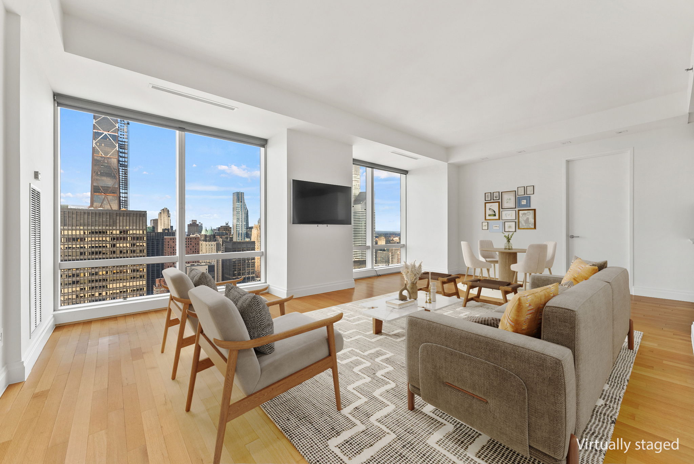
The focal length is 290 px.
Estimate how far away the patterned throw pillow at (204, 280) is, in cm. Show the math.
Opposite edges: (187, 274), (216, 284)
Actual size ≈ 22.6 cm
Size in pixels = sqrt((216 - 187)^2 + (284 - 274)^2) = 31 px
Depth = focal length * actual size / size in pixels = 290 * 22.6 / 31 = 211.4 cm
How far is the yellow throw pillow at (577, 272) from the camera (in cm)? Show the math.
Opposite edges: (579, 258), (563, 286)
Actual size ≈ 26.2 cm
Size in pixels = sqrt((579 - 563)^2 + (286 - 258)^2) = 32 px
Depth = focal length * actual size / size in pixels = 290 * 26.2 / 32 = 237.4 cm
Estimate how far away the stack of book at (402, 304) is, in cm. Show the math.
Opposite edges: (385, 303), (415, 303)
Actual size ≈ 31.8 cm
Size in pixels = 415 - 385 = 30 px
Depth = focal length * actual size / size in pixels = 290 * 31.8 / 30 = 307.4 cm
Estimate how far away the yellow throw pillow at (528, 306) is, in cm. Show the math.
Opposite edges: (555, 283), (531, 336)
Actual size ≈ 29.7 cm
Size in pixels = sqrt((555 - 531)^2 + (336 - 283)^2) = 58 px
Depth = focal length * actual size / size in pixels = 290 * 29.7 / 58 = 148.5 cm
